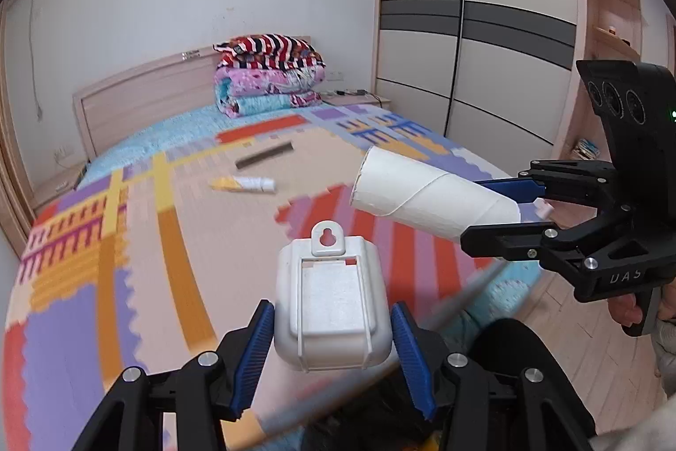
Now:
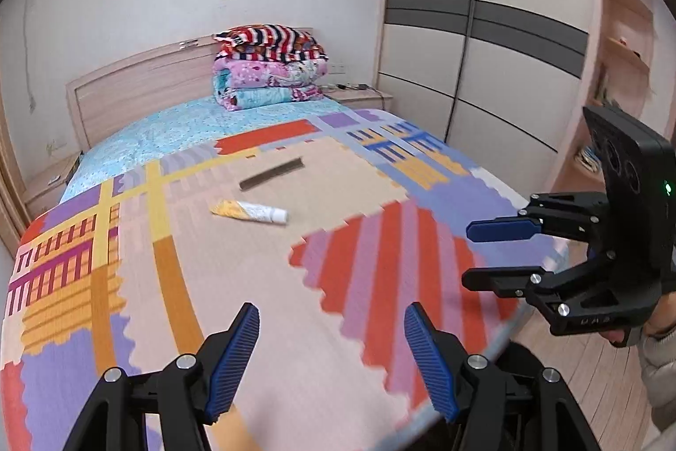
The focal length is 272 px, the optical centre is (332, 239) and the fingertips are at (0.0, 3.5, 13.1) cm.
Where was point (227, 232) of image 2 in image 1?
[223, 201]
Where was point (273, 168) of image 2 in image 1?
[265, 150]
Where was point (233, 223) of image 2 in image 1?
[228, 194]
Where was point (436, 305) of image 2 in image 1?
[410, 258]
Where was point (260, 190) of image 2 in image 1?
[254, 169]
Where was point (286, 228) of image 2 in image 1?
[274, 196]
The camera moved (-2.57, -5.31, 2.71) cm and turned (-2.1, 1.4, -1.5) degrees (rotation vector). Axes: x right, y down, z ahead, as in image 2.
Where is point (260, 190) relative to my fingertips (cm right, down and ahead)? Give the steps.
In image 1: (254, 169)
Lens distortion: too large to triangulate
Depth ~ 32.7 cm
Right of the camera ~ -8.9 cm
Down from the camera ~ -6.2 cm
Offset = (right, down, depth) - fingertips = (-8.9, -6.2, 32.7) - (0.0, 3.5, 13.1) = (-8.9, -9.7, 19.6) cm
Between the fingers? no
